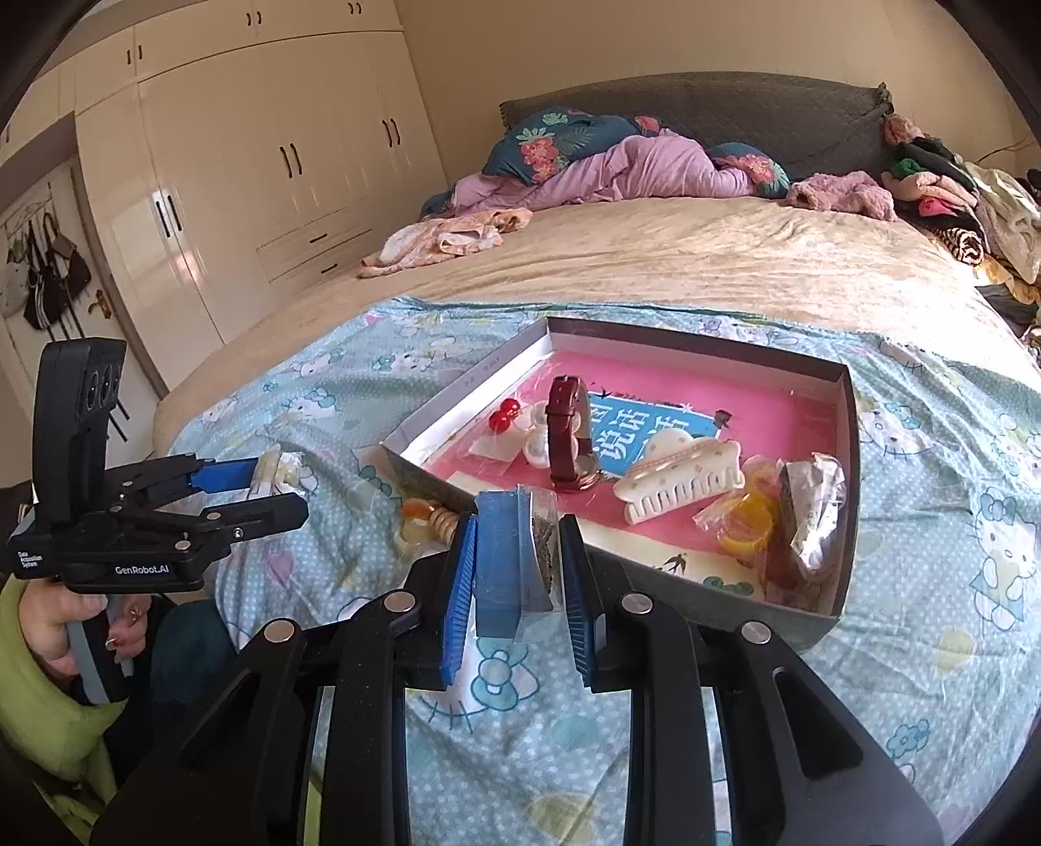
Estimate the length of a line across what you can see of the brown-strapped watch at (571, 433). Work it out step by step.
Physical span ~ 6.9 cm
Opposite edges: (567, 376), (576, 490)
Span in pixels = sqrt((576 - 567)**2 + (490 - 376)**2) = 114 px
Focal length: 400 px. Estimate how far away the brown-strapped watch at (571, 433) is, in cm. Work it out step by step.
Depth = focal length * physical span / span in pixels = 400 * 6.9 / 114 = 24.2 cm
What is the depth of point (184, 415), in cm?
59.4
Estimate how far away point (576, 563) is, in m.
0.091
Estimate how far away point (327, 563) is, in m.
0.255
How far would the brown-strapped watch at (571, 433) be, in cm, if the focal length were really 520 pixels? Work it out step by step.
Depth = focal length * physical span / span in pixels = 520 * 6.9 / 114 = 31.5 cm
